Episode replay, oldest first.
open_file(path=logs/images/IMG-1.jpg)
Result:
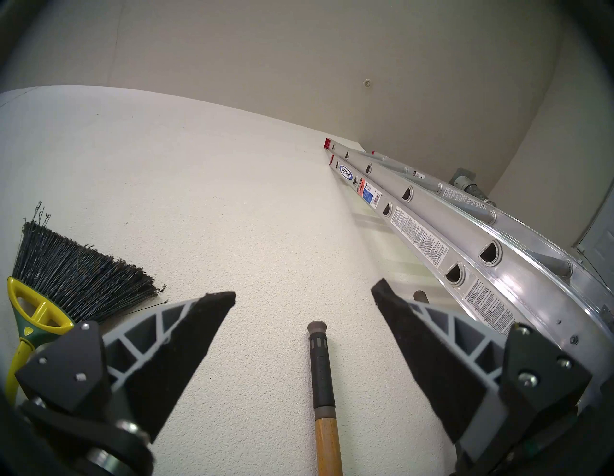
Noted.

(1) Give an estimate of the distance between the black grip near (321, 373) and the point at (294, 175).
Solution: 903 millimetres.
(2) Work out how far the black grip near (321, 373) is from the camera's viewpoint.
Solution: 387 millimetres.
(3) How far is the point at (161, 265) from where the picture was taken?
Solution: 513 millimetres.
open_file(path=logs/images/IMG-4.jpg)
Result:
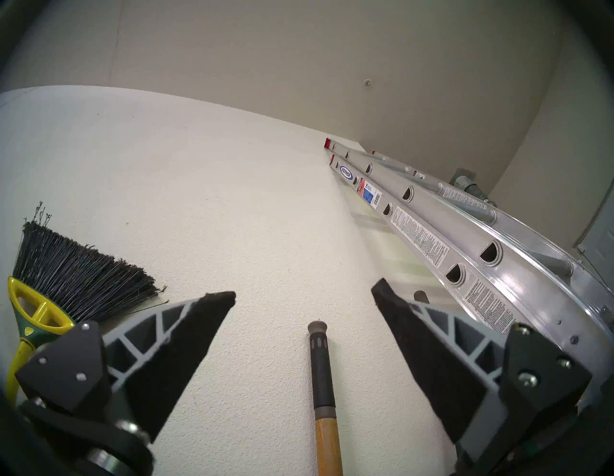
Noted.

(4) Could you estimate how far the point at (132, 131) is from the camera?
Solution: 1029 millimetres.
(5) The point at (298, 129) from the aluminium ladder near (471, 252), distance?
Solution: 1739 millimetres.
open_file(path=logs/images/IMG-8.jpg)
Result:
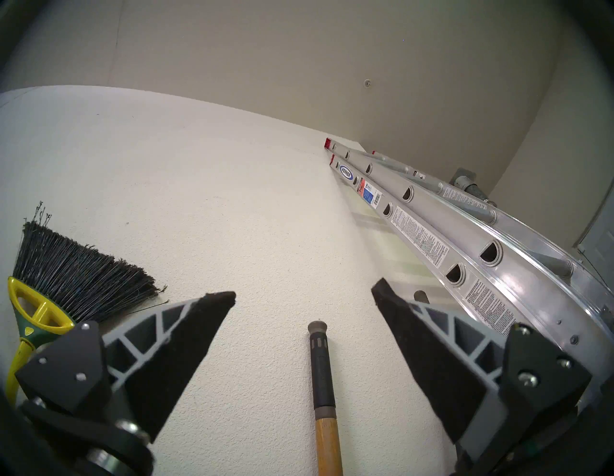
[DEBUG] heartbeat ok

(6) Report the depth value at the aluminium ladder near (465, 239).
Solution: 423 millimetres.
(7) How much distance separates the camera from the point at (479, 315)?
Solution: 343 millimetres.
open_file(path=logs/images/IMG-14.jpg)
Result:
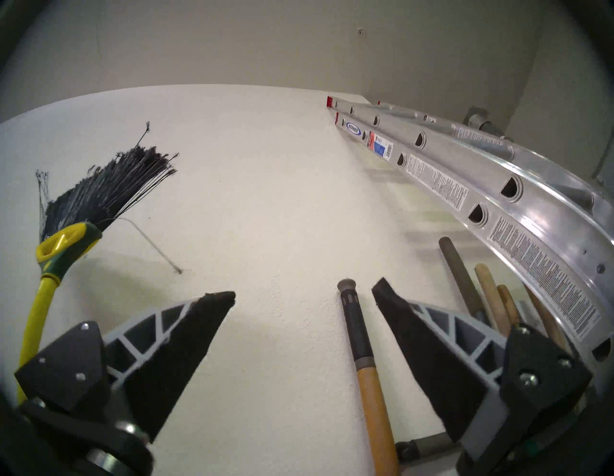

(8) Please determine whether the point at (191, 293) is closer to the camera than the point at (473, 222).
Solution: No.
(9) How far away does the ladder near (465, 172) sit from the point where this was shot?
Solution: 441 millimetres.
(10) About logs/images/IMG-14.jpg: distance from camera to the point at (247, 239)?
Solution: 600 millimetres.
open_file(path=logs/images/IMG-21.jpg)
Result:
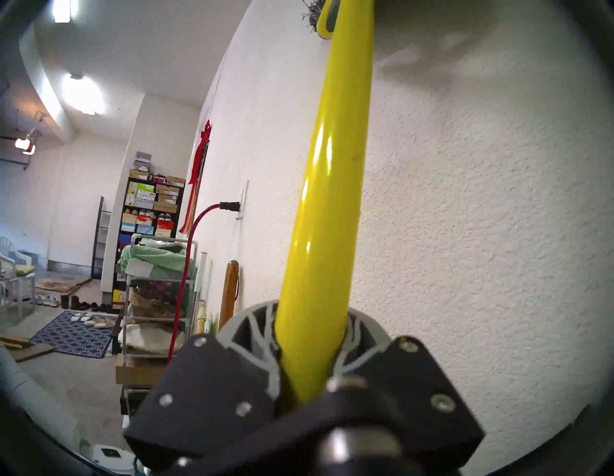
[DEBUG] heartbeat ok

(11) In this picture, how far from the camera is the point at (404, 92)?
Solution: 250 millimetres.
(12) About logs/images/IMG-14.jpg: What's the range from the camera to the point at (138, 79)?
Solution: 1588 millimetres.
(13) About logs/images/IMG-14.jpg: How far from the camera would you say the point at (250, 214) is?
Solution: 670 millimetres.
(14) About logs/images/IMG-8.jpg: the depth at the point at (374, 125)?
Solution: 2006 millimetres.
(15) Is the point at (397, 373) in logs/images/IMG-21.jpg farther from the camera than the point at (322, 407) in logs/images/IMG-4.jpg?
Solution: No.
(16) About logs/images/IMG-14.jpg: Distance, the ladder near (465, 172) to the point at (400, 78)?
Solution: 1918 millimetres.
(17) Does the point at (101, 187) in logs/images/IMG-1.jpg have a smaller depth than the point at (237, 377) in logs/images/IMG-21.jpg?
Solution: No.
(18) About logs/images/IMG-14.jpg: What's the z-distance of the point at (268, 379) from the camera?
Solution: 374 millimetres.
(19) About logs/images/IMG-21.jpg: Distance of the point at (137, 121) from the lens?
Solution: 3071 millimetres.
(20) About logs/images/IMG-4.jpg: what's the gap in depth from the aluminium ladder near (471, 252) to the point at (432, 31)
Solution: 1091 millimetres.
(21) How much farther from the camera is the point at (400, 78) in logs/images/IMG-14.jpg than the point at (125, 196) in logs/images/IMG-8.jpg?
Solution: 1189 millimetres.
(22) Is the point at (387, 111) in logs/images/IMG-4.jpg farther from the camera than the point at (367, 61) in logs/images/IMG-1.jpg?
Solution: Yes.
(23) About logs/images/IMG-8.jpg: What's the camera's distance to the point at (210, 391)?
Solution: 350 millimetres.
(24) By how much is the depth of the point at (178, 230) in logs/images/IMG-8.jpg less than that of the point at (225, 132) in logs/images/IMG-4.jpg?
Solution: 714 millimetres.
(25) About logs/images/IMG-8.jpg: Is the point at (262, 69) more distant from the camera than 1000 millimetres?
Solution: Yes.
